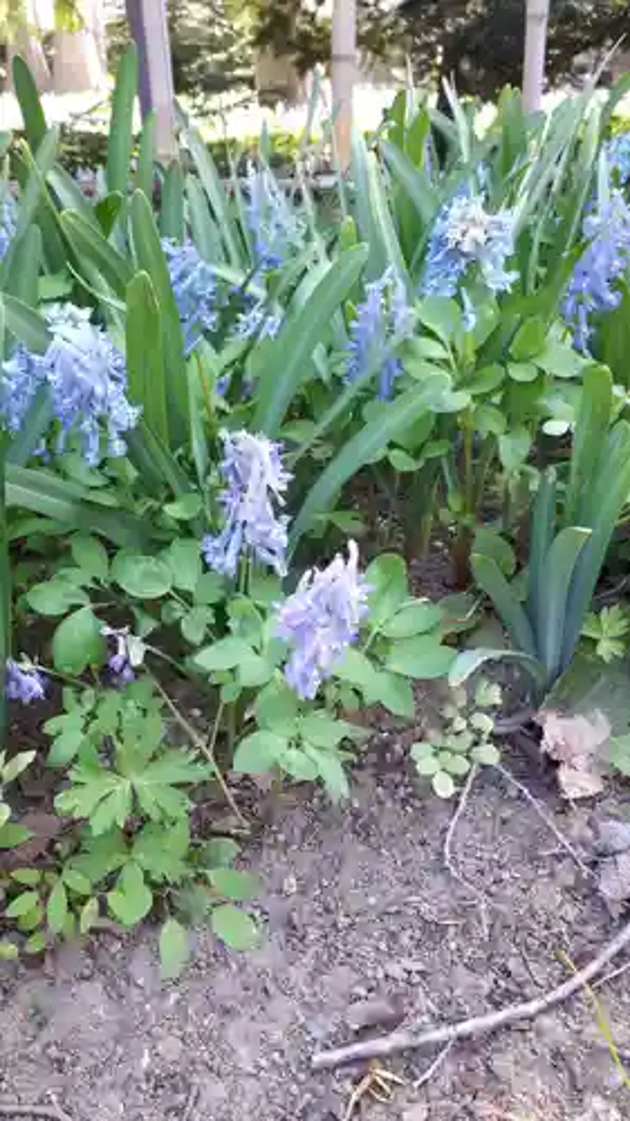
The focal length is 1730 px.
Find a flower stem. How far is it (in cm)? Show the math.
Pixel: (205, 747)
Edges: (155, 678), (247, 828)
Size in the image = sqrt((247 - 155)^2 + (828 - 678)^2) = 176 px
Real size: about 9.3 cm
Depth = focal length * real size / size in the image = 1730 * 9.3 / 176 = 91.4 cm
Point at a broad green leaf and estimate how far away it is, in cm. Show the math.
Pixel: (70, 507)
Edges: (7, 478), (149, 539)
Size in the image = sqrt((149 - 7)^2 + (539 - 478)^2) = 155 px
Real size: about 8.0 cm
Depth = focal length * real size / size in the image = 1730 * 8.0 / 155 = 89.3 cm
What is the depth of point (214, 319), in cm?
99.7
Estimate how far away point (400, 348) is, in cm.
93.5
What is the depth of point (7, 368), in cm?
86.8
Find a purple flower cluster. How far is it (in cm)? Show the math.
Pixel: (321, 622)
Edges: (294, 691), (353, 541)
Size in the image = sqrt((353 - 294)^2 + (691 - 541)^2) = 161 px
Real size: about 7.2 cm
Depth = focal length * real size / size in the image = 1730 * 7.2 / 161 = 77.4 cm
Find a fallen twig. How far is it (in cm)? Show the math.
Pixel: (451, 839)
Edges: (471, 767), (485, 936)
Size in the image = sqrt((485 - 471)^2 + (936 - 767)^2) = 170 px
Real size: about 9.2 cm
Depth = focal length * real size / size in the image = 1730 * 9.2 / 170 = 93.6 cm
